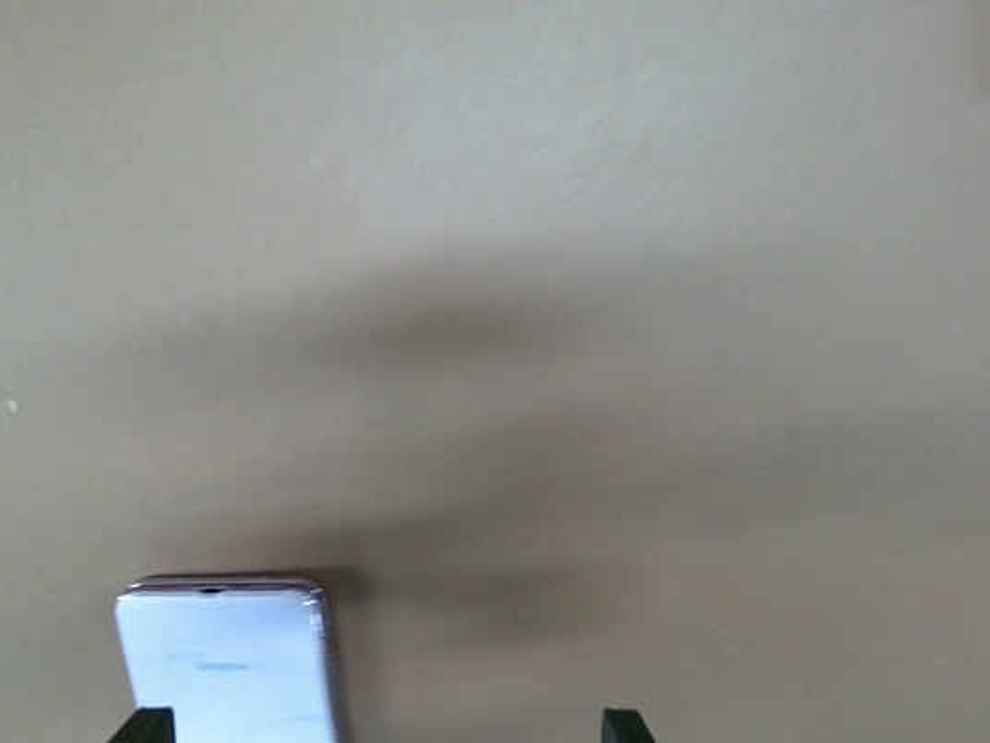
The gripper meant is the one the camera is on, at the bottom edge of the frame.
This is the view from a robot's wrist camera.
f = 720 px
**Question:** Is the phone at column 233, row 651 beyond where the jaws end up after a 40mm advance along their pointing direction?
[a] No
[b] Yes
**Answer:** b

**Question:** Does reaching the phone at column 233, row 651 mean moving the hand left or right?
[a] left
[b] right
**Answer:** a

